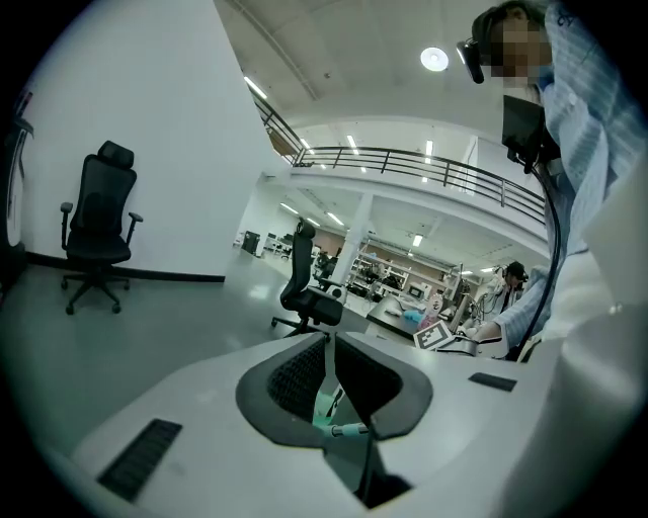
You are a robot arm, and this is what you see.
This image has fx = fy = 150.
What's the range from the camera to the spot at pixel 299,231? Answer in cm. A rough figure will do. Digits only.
131
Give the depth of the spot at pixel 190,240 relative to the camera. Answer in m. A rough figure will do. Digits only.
1.38
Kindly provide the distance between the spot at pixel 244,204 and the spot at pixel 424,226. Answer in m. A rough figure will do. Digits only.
4.03
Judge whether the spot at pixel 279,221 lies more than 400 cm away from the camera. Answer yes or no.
yes
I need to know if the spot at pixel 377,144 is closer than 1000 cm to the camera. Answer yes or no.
yes
